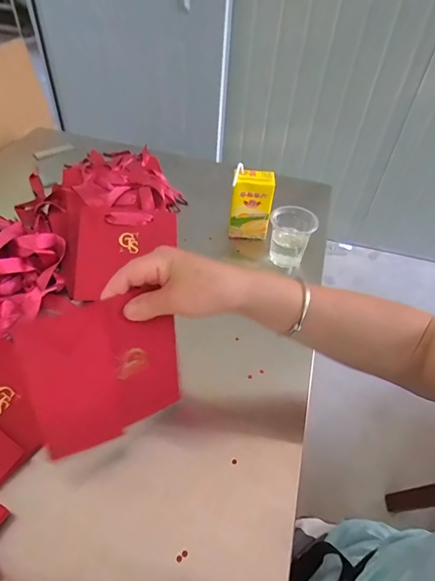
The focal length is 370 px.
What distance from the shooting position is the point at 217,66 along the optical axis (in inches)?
57.87

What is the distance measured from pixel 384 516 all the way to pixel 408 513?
89 millimetres

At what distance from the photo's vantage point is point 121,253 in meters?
0.53

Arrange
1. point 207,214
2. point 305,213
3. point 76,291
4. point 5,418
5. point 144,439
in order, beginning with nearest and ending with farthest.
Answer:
1. point 5,418
2. point 144,439
3. point 76,291
4. point 305,213
5. point 207,214

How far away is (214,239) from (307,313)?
320 mm

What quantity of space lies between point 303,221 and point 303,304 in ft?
0.87

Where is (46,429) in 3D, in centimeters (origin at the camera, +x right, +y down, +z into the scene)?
(-14.8, 12.1, 31.8)

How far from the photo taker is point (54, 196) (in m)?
0.59

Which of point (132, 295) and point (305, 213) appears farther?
point (305, 213)

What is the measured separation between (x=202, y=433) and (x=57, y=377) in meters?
0.26

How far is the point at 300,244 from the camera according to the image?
1.902 feet

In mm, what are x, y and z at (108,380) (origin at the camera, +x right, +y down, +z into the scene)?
(-102, 84, 343)

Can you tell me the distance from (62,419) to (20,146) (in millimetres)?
764

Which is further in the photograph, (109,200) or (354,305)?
(109,200)

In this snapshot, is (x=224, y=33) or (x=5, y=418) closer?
(x=5, y=418)

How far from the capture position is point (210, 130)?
1741 mm

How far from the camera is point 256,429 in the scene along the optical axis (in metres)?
0.53

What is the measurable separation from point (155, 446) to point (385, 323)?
31.7 cm

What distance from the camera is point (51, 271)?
517 millimetres

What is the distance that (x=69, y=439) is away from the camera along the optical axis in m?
0.33

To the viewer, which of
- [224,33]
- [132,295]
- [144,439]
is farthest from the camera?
[224,33]

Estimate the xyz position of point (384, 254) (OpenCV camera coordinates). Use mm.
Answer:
(899, -195, 1972)

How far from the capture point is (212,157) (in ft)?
6.06
